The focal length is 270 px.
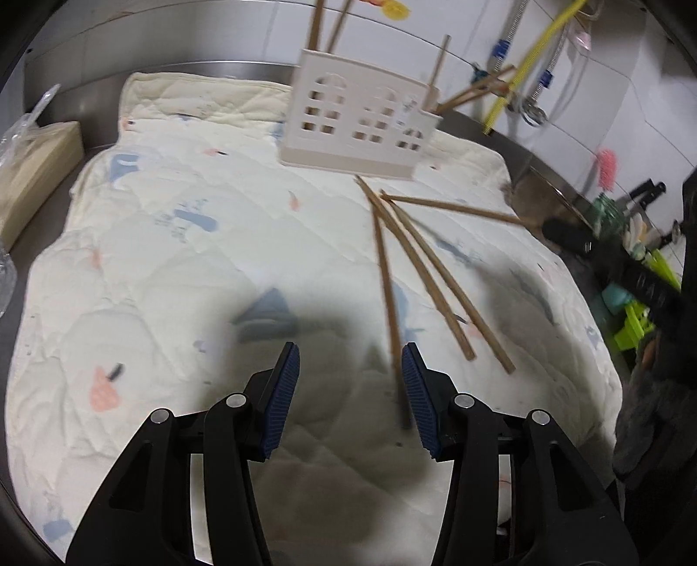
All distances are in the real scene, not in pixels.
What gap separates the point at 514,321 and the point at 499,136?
45.1cm

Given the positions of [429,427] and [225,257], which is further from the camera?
[225,257]

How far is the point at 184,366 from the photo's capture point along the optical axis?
12.2cm

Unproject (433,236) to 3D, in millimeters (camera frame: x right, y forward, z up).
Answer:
(89, 278, 49)

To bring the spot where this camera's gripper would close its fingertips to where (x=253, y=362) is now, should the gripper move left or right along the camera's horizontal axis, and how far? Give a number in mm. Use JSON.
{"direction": "left", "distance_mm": 54}

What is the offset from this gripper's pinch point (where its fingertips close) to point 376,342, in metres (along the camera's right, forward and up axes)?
(0.016, 0.041, -0.005)

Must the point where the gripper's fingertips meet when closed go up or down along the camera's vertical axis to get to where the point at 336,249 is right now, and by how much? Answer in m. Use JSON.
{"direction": "up", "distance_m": 0.061}

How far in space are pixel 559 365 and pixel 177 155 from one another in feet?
1.600

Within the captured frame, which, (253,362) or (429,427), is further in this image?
(253,362)

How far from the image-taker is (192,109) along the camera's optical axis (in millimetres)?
266

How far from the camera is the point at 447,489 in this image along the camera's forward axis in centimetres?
11.3

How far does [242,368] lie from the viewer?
0.441 feet

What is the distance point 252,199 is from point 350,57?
0.977 ft

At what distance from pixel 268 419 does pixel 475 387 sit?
15.1 centimetres

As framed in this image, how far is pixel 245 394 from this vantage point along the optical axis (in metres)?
0.080

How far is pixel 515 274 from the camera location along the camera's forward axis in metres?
0.285

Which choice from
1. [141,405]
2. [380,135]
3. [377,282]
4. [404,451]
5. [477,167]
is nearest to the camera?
[141,405]

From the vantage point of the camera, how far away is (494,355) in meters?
0.190

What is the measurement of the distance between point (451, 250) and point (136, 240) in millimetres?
298

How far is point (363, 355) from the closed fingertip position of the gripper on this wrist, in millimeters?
35

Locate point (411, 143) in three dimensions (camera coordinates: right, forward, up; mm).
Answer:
(79, 312, 180)

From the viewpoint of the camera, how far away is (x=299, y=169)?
11.52 inches

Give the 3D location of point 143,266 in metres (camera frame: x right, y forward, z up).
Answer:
(-0.149, 0.151, 0.011)

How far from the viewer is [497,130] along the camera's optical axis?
1.540 feet

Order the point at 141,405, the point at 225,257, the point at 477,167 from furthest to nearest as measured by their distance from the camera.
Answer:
the point at 477,167 → the point at 225,257 → the point at 141,405

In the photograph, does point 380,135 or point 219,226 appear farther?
point 380,135
